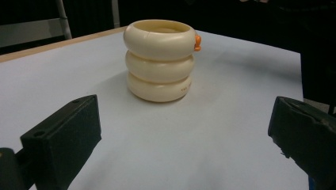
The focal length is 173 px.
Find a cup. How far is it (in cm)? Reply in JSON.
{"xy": [159, 59], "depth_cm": 21.4}
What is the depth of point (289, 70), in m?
0.390
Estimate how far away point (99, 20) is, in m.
2.180
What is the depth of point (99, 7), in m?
2.096
